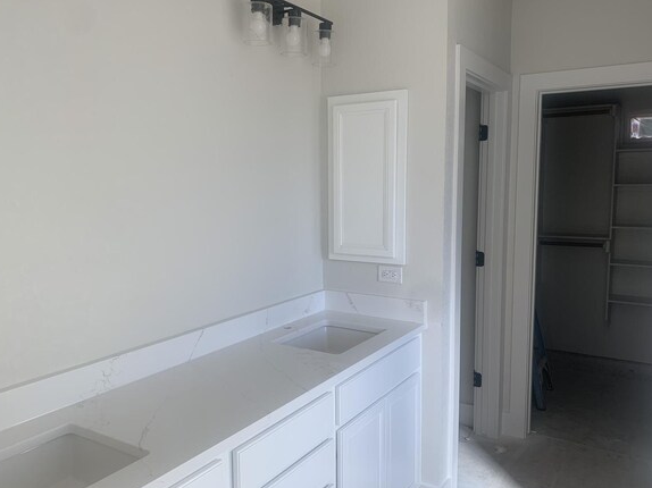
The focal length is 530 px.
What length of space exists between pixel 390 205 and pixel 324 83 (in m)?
0.72

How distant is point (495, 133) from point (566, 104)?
2086 millimetres

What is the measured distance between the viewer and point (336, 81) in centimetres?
260

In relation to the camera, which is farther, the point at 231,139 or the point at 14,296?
the point at 231,139

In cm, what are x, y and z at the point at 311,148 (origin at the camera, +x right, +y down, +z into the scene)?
(-7, -48, 264)

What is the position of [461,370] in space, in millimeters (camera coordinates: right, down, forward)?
(868, 810, 3385)

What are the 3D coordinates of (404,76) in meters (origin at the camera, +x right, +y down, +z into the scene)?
(0.36, -0.76, 2.41)

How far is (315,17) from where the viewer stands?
2321 millimetres

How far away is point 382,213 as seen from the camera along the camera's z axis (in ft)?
8.18

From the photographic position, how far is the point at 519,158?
3.11 metres

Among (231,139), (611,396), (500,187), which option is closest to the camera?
(231,139)

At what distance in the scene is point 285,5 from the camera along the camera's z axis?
7.12 ft

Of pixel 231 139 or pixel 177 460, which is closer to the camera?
pixel 177 460

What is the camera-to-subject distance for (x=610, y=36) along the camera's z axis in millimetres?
2844

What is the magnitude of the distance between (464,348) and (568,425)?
0.87m

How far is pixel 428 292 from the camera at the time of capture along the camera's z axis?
2454 mm

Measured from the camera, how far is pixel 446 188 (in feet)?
7.81

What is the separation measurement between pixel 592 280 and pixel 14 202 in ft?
14.9

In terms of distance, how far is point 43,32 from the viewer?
1478 millimetres

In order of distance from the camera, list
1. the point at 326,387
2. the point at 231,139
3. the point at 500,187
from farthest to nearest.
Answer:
the point at 500,187
the point at 231,139
the point at 326,387

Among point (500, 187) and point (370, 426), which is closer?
point (370, 426)

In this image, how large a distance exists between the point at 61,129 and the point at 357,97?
1.38 metres

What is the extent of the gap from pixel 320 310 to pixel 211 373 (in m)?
0.95
